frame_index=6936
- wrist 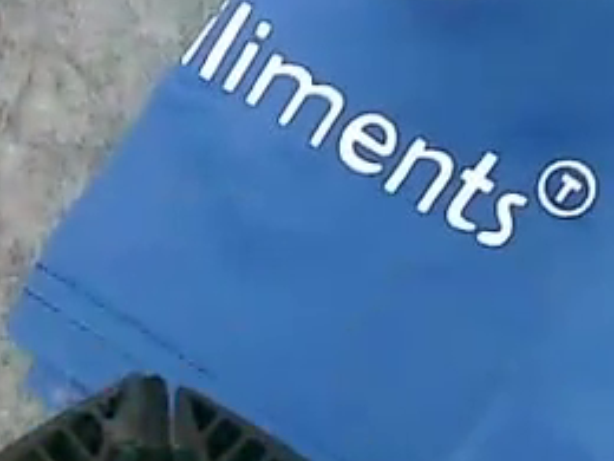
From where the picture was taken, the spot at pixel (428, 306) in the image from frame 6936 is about 23.6 cm away.
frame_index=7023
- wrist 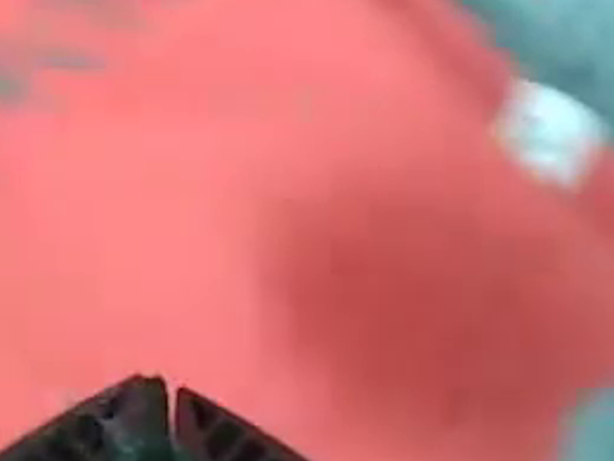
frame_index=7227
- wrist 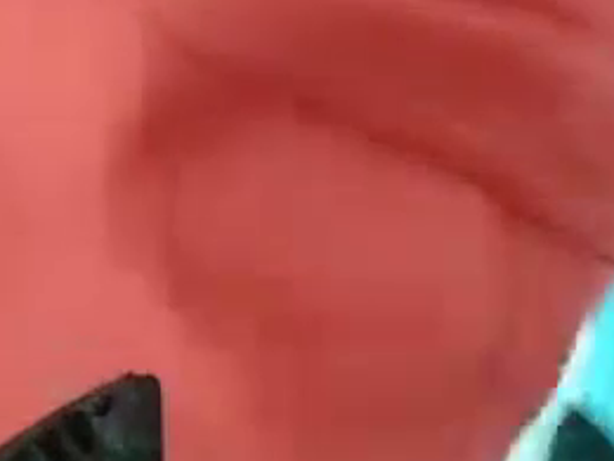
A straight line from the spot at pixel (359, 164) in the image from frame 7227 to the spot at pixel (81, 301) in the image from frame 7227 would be 4.6 cm long.
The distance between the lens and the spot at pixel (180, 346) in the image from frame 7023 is 17.8 cm.
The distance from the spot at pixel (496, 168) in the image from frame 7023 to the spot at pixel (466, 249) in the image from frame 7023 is 1.4 cm.
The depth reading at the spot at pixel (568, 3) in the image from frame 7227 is 13.9 cm.
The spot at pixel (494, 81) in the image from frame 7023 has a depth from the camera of 17.3 cm.
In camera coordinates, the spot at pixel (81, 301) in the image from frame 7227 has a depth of 15.5 cm.
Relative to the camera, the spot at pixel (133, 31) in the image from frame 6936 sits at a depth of 26.4 cm.
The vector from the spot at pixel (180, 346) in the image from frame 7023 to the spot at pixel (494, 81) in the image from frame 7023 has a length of 6.7 cm.
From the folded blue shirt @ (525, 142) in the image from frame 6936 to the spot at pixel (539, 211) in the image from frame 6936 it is 1.5 cm.
